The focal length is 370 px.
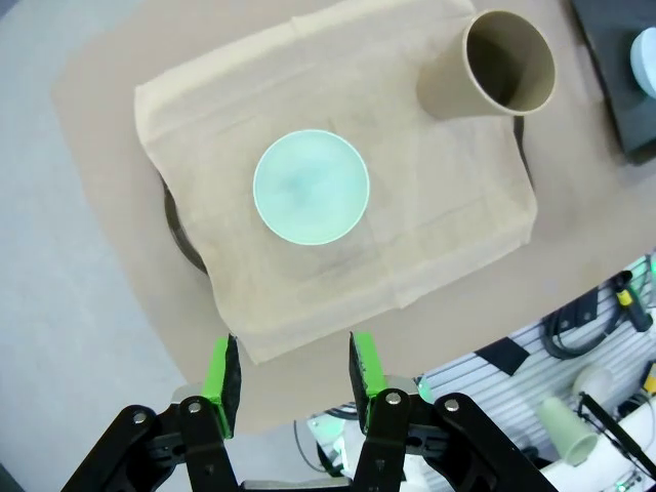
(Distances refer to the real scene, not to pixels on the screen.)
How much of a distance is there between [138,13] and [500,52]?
419mm

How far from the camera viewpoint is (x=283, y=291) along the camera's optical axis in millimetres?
432

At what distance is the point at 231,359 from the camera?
13.6 centimetres

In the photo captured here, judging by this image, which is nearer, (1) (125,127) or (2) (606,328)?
(1) (125,127)

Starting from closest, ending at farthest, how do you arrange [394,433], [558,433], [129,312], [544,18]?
[394,433], [544,18], [558,433], [129,312]

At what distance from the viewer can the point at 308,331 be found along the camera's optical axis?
1.506 ft

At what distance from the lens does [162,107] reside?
0.372m

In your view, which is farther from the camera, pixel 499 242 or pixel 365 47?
pixel 499 242

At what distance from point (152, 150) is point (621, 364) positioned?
40.99 inches

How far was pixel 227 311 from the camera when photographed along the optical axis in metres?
0.428

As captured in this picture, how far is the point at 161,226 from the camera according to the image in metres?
0.430

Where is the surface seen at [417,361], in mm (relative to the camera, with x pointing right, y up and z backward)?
(131, -145, -477)

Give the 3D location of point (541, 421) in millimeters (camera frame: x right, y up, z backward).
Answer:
(487, -370, -661)

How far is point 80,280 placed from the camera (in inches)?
34.91

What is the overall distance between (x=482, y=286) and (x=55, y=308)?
1116 millimetres

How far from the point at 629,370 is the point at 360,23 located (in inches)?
38.33

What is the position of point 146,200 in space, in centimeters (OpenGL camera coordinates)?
(-21.4, 6.6, -42.1)

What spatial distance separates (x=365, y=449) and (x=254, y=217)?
0.355m

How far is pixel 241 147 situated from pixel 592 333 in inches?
30.35

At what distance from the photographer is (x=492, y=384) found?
2.152 ft

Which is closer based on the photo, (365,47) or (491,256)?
(365,47)

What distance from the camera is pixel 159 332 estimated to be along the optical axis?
1.532ft

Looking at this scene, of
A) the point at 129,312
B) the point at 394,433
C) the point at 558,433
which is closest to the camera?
the point at 394,433
